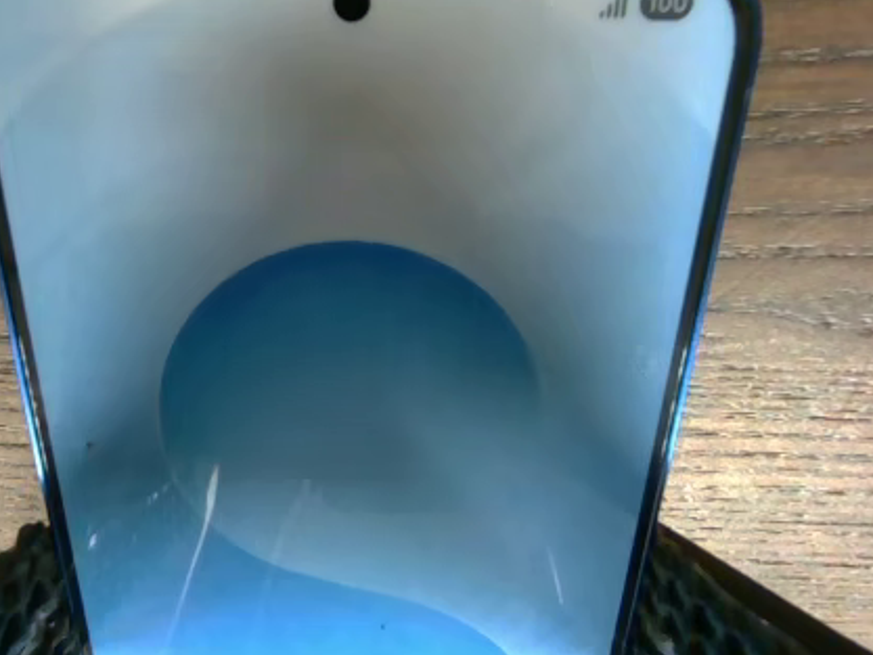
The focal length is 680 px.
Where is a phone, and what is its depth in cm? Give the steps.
Position in the image: (352, 160)
Edges: (10, 322), (699, 319)
Span in the image = sqrt((699 - 10)**2 + (322 - 319)**2) = 689 px
Real span ~ 7.4 cm
Depth = focal length * real span / span in the image = 680 * 7.4 / 689 = 7.3 cm
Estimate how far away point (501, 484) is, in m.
0.08
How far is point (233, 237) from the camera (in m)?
0.07
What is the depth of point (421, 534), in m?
0.08
